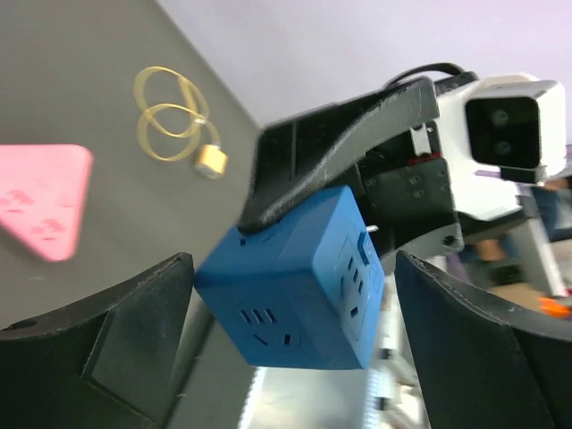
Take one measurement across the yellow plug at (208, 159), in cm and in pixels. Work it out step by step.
True size: about 5.0 cm
Endpoints: (198, 154), (224, 167)
Apparent size = sqrt((224 - 198)^2 + (167 - 154)^2) = 29 px
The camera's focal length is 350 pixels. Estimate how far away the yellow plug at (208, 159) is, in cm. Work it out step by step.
Distance = focal length * true size / apparent size = 350 * 5.0 / 29 = 60.3 cm
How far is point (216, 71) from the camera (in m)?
0.761
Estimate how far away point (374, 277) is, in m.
0.168
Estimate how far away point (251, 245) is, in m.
0.142
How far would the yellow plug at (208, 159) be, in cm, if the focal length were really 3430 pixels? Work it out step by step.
Distance = focal length * true size / apparent size = 3430 * 5.0 / 29 = 591.4 cm
